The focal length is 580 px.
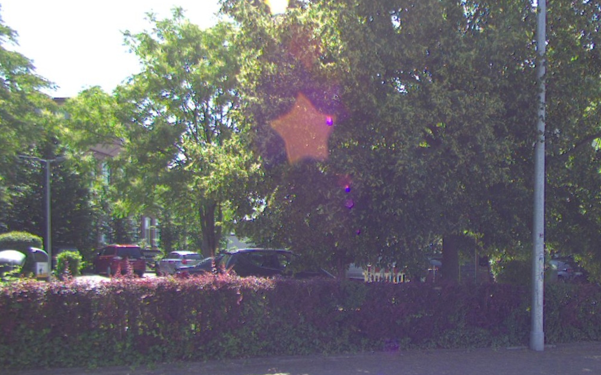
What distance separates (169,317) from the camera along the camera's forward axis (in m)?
7.19

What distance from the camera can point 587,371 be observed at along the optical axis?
22.1 feet

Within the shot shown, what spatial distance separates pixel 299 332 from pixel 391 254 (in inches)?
108

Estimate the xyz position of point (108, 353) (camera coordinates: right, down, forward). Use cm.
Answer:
(-221, 187, 692)

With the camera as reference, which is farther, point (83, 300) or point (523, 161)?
point (523, 161)

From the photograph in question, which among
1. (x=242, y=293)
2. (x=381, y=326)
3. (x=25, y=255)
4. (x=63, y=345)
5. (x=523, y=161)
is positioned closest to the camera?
(x=63, y=345)

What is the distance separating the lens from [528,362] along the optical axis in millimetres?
7148

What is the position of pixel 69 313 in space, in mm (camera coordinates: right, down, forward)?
(-2581, 1375, 6811)

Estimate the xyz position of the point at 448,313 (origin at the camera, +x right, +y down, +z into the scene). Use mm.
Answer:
(2206, 1790, 8376)

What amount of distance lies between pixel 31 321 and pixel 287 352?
2971 millimetres

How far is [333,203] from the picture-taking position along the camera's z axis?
833cm

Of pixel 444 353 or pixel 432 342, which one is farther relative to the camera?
pixel 432 342

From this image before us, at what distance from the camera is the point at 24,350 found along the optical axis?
668 cm

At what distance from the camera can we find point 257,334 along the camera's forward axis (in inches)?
296

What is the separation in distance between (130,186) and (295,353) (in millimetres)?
13839

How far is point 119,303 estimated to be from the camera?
699 centimetres

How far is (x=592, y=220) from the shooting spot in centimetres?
1229

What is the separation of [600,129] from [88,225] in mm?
34003

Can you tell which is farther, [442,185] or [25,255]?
[25,255]

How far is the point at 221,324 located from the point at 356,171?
104 inches

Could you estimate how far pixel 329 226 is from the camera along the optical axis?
957 centimetres

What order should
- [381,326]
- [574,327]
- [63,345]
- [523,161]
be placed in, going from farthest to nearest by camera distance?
[523,161] > [574,327] > [381,326] > [63,345]

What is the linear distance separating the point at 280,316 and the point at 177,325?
1.31 m
